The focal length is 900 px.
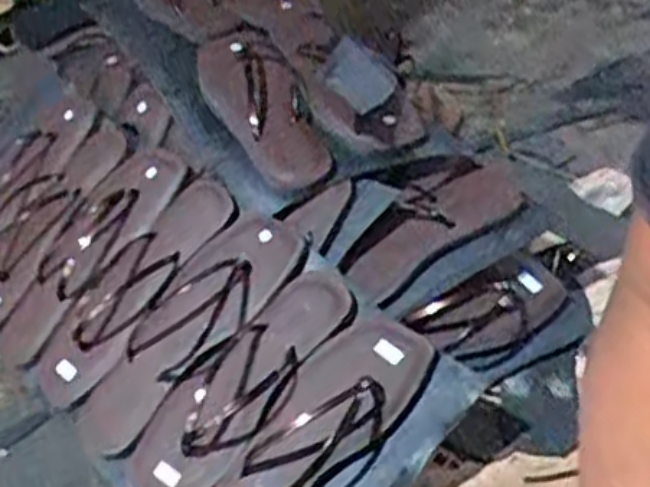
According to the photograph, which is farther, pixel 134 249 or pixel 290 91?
pixel 290 91

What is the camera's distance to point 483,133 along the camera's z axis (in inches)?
49.03

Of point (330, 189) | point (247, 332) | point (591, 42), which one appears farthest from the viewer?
point (591, 42)

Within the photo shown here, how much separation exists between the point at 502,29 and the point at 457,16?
0.081 m

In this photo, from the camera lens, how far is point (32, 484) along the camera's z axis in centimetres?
76.3

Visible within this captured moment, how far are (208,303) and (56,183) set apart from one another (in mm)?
257

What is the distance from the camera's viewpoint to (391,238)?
2.823 feet

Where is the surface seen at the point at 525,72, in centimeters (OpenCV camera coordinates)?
(31.2, -26.6, 141.9)

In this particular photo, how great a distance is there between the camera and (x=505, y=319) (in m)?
0.834

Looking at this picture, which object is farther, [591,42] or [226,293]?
[591,42]

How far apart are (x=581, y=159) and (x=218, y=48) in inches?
19.34

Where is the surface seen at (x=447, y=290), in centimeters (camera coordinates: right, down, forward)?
(11.3, 4.3, 84.1)

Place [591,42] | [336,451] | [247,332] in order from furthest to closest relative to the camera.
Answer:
[591,42], [247,332], [336,451]

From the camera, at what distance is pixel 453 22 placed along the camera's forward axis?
1573mm

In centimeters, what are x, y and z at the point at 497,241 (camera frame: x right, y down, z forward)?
(16.4, -0.2, 86.4)

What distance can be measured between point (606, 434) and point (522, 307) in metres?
0.464

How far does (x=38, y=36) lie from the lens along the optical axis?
54.11 inches

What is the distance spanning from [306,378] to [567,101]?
2.417ft

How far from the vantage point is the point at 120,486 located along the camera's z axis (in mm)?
744

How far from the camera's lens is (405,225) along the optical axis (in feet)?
2.853

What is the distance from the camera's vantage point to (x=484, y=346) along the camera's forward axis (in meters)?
0.814

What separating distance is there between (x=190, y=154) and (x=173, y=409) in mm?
274

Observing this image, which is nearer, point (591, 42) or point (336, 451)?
point (336, 451)
